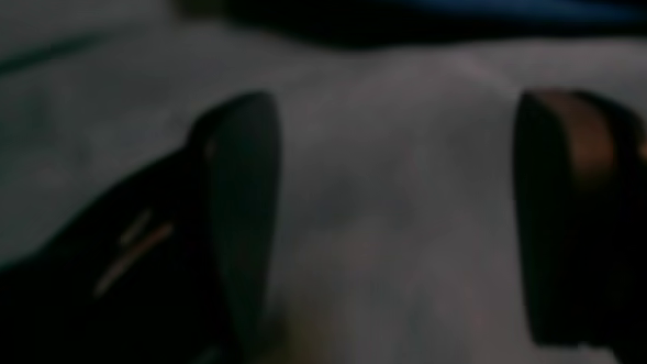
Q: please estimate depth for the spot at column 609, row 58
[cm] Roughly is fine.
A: 18cm
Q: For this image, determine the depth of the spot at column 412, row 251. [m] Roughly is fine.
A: 0.15m
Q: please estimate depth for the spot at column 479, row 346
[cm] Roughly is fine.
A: 15cm
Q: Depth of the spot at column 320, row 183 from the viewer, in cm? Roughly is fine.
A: 14cm
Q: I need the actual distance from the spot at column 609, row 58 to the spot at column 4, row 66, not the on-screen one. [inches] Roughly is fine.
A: 6in
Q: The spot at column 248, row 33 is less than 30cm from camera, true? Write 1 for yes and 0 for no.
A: 1
